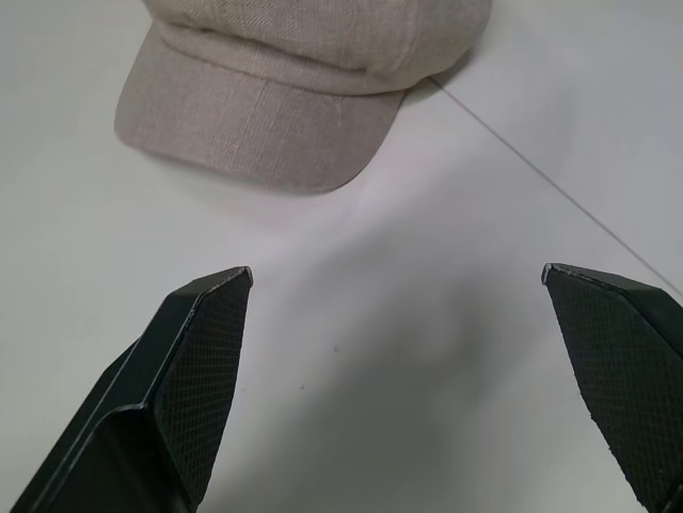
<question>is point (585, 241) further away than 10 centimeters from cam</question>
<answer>Yes</answer>
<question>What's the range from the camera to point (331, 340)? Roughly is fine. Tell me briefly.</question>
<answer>19 centimeters, roughly.</answer>
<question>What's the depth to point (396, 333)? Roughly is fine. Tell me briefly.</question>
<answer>I'd estimate 19 centimeters.</answer>
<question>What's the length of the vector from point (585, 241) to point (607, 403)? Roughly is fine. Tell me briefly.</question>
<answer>Around 16 centimeters.</answer>
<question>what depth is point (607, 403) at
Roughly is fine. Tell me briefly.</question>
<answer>Around 8 centimeters.</answer>
